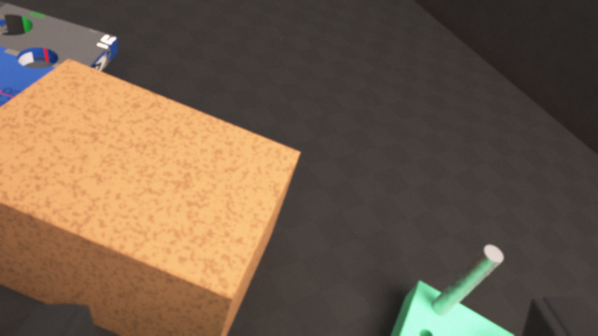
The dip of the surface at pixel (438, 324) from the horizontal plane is 0°.
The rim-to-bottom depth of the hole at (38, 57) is 0.4 in.
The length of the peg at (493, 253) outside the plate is 1.9 in.
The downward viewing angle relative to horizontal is 44°.
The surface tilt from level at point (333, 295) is 0°.
